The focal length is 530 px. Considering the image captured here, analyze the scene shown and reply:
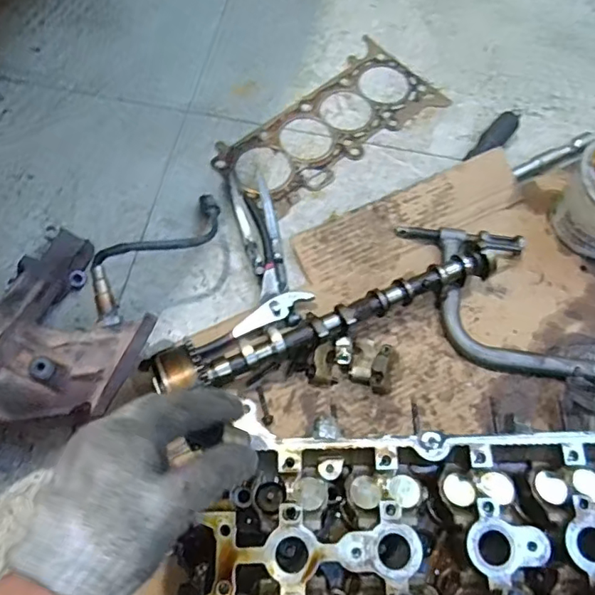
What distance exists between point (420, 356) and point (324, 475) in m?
0.212

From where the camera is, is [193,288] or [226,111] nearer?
[193,288]

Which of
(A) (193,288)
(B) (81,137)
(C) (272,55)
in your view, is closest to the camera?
(A) (193,288)

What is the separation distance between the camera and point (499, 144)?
69.1 centimetres

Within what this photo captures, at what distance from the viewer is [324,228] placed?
63.3 cm

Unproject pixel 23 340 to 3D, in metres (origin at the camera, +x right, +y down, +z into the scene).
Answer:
(-0.232, 0.036, 0.452)

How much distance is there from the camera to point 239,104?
0.732m

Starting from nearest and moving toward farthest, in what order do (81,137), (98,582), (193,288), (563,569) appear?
1. (98,582)
2. (563,569)
3. (193,288)
4. (81,137)

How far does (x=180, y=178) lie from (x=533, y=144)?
1.561ft

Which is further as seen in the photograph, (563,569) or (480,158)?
(480,158)

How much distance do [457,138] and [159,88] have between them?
16.38 inches

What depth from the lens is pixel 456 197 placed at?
0.662 metres

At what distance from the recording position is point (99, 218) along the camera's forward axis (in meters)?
0.653

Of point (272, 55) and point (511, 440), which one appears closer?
point (511, 440)

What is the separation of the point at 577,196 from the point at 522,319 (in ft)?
0.521

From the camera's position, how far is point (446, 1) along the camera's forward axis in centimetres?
84.8

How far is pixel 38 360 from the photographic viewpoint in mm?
431

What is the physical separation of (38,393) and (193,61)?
526 millimetres

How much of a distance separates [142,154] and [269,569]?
20.64 inches

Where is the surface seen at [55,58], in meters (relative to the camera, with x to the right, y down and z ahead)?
(-0.339, -0.335, 0.750)

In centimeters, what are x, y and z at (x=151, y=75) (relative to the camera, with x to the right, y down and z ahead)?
(-20.4, -31.1, 74.7)

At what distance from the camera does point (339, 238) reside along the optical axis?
633mm

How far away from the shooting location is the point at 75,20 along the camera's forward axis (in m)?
0.787
